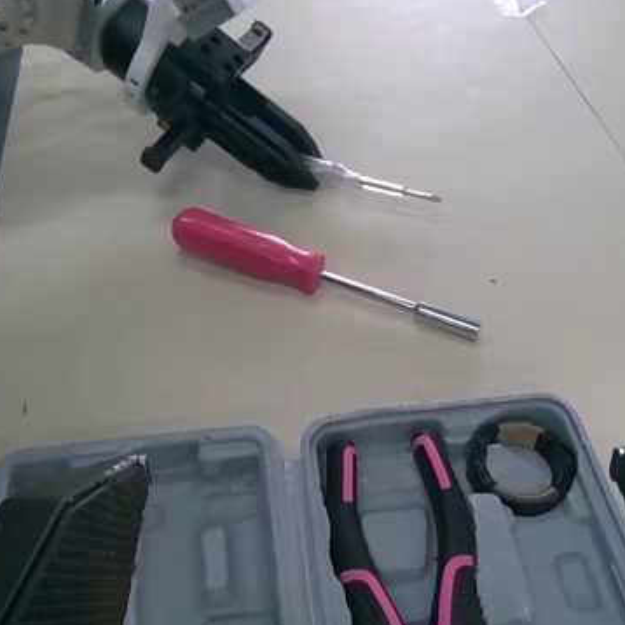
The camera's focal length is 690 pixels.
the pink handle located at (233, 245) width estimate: 24 mm
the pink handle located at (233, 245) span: 86 mm
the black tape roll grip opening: 44 mm
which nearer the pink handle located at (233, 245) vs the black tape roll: the black tape roll
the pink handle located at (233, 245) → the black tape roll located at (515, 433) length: 176 mm
